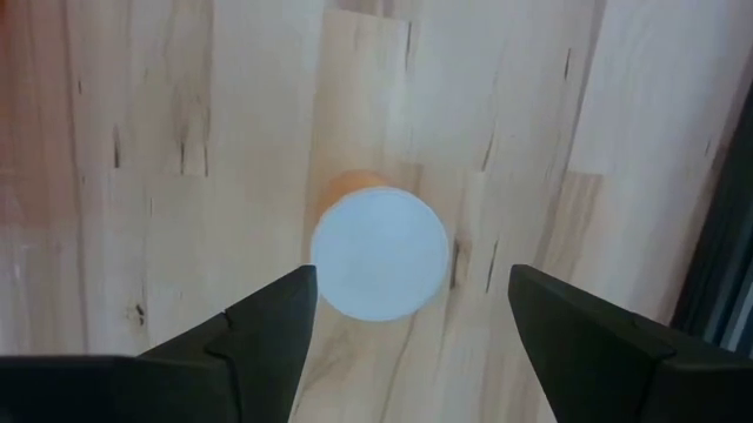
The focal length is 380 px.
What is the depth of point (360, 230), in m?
0.118
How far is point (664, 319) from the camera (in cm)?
23.1
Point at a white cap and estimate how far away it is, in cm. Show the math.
Position in the image: (380, 252)
Endpoints: (365, 189), (396, 318)
Size in the image = sqrt((396 - 365)^2 + (318 - 189)^2) = 133 px
Physical size: about 4.4 cm
Depth = focal length * physical size / size in the image = 380 * 4.4 / 133 = 12.6 cm
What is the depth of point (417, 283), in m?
0.125
